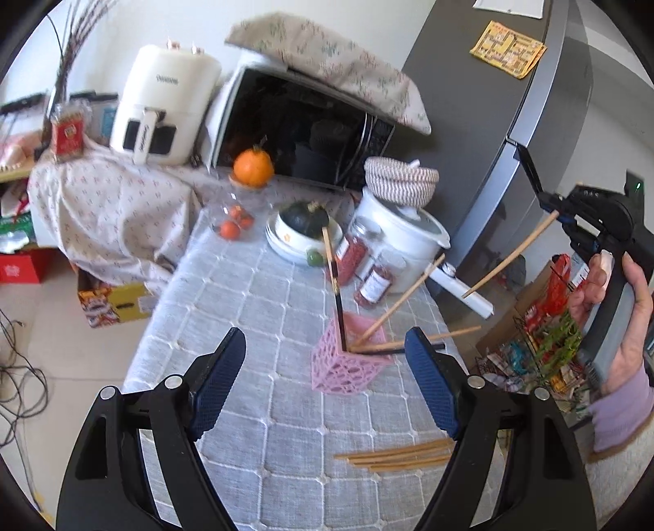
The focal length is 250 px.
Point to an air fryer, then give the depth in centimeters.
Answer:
(164, 106), 38.0 centimeters

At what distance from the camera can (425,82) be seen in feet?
2.319

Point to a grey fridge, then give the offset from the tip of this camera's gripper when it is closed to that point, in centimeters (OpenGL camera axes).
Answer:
(499, 123), offset (51.1, 46.1, -39.2)

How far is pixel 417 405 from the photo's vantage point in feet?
1.179

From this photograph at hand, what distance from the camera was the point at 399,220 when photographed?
486mm

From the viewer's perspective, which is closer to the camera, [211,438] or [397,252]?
[211,438]

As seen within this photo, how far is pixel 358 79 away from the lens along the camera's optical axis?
1.576ft

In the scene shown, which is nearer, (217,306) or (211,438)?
(211,438)

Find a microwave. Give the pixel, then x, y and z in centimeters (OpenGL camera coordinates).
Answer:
(299, 131), at (-6.6, 32.4, -53.7)

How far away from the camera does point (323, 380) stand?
1.014 ft

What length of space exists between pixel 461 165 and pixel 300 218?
53.2 cm

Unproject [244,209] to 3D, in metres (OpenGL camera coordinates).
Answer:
(-0.196, 0.137, -0.570)

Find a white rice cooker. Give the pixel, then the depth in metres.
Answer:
(403, 233), 0.495 metres

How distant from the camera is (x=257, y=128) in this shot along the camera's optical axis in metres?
0.484

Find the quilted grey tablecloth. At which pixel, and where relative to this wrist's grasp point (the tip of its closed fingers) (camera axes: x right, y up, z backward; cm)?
(262, 311), offset (-10.7, -3.8, -27.5)

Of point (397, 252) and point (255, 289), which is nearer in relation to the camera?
point (255, 289)

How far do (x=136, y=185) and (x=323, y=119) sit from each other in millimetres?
470

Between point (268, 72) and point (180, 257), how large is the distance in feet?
1.615

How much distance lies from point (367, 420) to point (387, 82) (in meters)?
0.732

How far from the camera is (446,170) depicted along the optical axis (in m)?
0.696

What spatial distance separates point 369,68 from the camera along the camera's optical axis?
0.462m

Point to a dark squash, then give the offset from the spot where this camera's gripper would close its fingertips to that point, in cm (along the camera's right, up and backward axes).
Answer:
(305, 221), offset (-4.5, 13.2, -39.4)

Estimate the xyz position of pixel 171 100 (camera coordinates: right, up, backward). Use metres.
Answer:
(-0.339, 0.366, -0.382)
